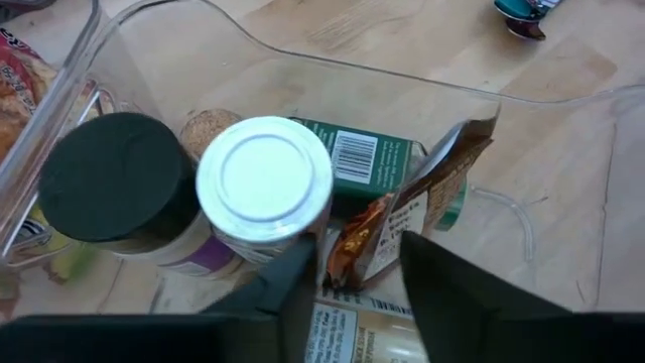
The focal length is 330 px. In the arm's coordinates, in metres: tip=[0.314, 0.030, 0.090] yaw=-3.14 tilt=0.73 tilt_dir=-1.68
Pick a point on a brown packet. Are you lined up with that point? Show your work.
Brown packet: pixel (402, 221)
Where the gripper would land, going straight down: (343, 255)
Offset right in the image ≈ 0.021 m
Offset up in the image ≈ 0.010 m
Image right, in the arm's axes = (cos(yaw), sin(yaw)) = (cos(-3.14), sin(-3.14)) = (-1.000, -0.002)
Image up, in the arm's axes = (-sin(yaw), cos(yaw)) = (0.002, -1.000)
Move = offset right · image right + offset up · image up = 0.021 · (-1.000, -0.002) + 0.010 · (0.002, -1.000) = (-0.021, -0.010) m
New position = tip + move = (0.314, 0.030) + (-0.021, -0.010) = (0.293, 0.020) m
Length of the move = √((-0.021)² + (-0.010)²) = 0.023 m
Lined up (within 0.02 m)? 0.023 ≥ 0.02, so no
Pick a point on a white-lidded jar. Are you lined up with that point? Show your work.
White-lidded jar: pixel (264, 179)
Where the gripper would land, going straight down: (343, 255)
Offset right in the image ≈ -0.031 m
Offset up in the image ≈ 0.019 m
Image right, in the arm's axes = (cos(yaw), sin(yaw)) = (cos(-3.14), sin(-3.14)) = (-1.000, -0.002)
Image up, in the arm's axes = (-sin(yaw), cos(yaw)) = (0.002, -1.000)
Move = offset right · image right + offset up · image up = -0.031 · (-1.000, -0.002) + 0.019 · (0.002, -1.000) = (0.031, -0.019) m
New position = tip + move = (0.314, 0.030) + (0.031, -0.019) = (0.345, 0.011) m
Length of the move = √(0.031² + (-0.019)²) = 0.036 m
Lined up (within 0.02 m)? 0.036 ≥ 0.02, so no
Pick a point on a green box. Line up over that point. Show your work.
Green box: pixel (368, 163)
Where the gripper would land, going straight down: (343, 255)
Offset right in the image ≈ 0.019 m
Offset up in the image ≈ 0.055 m
Image right, in the arm's axes = (cos(yaw), sin(yaw)) = (cos(-3.14), sin(-3.14)) = (-1.000, -0.002)
Image up, in the arm's axes = (-sin(yaw), cos(yaw)) = (0.002, -1.000)
Move = offset right · image right + offset up · image up = 0.019 · (-1.000, -0.002) + 0.055 · (0.002, -1.000) = (-0.019, -0.055) m
New position = tip + move = (0.314, 0.030) + (-0.019, -0.055) = (0.295, -0.025) m
Length of the move = √((-0.019)² + (-0.055)²) = 0.058 m
Lined up already (within 0.02 m)? 0.058 ≥ 0.02, so no
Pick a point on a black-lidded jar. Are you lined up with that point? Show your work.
Black-lidded jar: pixel (119, 179)
Where the gripper would land, going straight down: (343, 255)
Offset right in the image ≈ -0.077 m
Offset up in the image ≈ 0.017 m
Image right, in the arm's axes = (cos(yaw), sin(yaw)) = (cos(-3.14), sin(-3.14)) = (-1.000, -0.002)
Image up, in the arm's axes = (-sin(yaw), cos(yaw)) = (0.002, -1.000)
Move = offset right · image right + offset up · image up = -0.077 · (-1.000, -0.002) + 0.017 · (0.002, -1.000) = (0.077, -0.017) m
New position = tip + move = (0.314, 0.030) + (0.077, -0.017) = (0.391, 0.013) m
Length of the move = √(0.077² + (-0.017)²) = 0.079 m
Lined up (within 0.02 m)? 0.079 ≥ 0.02, so no
